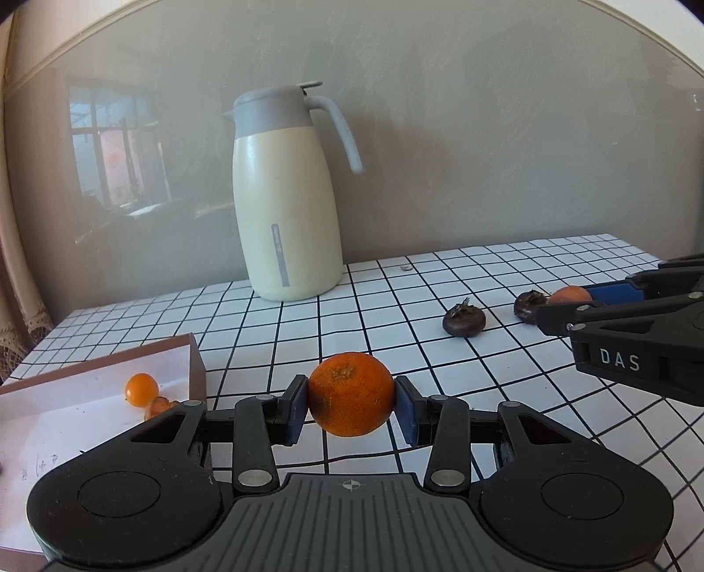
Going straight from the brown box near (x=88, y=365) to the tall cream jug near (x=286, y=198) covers 288 millimetres.
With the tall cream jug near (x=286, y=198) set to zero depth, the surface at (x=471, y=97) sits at 78 millimetres.
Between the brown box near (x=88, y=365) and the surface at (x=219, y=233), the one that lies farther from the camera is the surface at (x=219, y=233).
